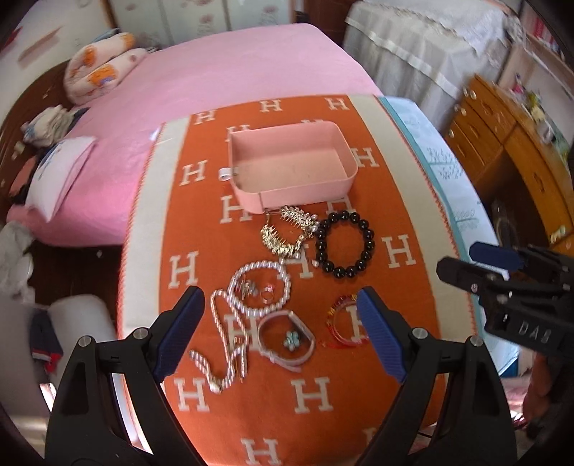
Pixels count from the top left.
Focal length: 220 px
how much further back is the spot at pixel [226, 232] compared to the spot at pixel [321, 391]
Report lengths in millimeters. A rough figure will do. 100 mm
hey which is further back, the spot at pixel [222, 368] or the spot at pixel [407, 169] The spot at pixel [407, 169]
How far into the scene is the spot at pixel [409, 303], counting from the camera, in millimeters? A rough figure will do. 244 mm
